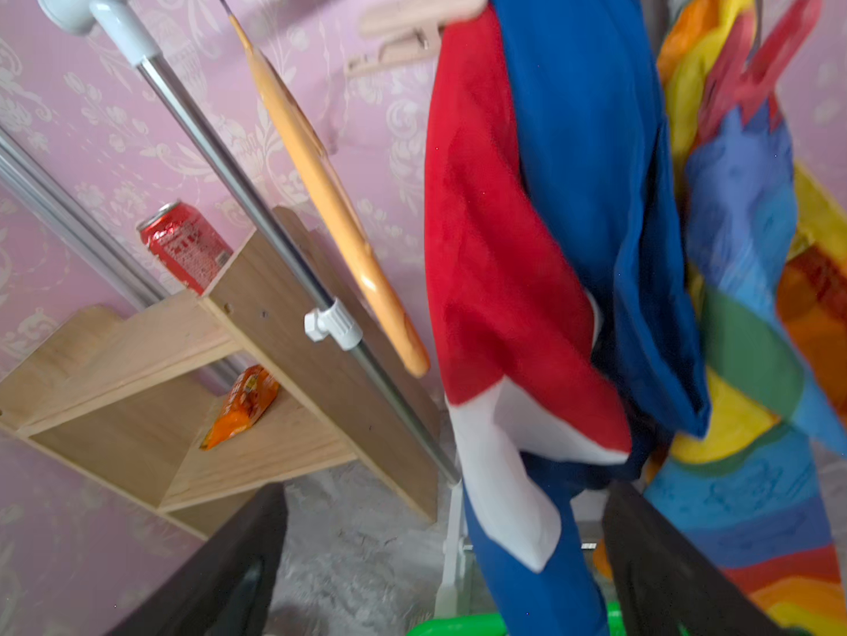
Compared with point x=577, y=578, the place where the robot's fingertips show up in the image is higher.
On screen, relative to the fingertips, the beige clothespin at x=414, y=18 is higher.
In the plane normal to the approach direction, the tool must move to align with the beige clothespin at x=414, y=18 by 0.013m left and 0.109m up.
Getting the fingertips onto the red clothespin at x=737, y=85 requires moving 0.114m right, 0.084m up and 0.105m forward.
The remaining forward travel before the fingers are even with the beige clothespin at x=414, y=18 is 0.142m.
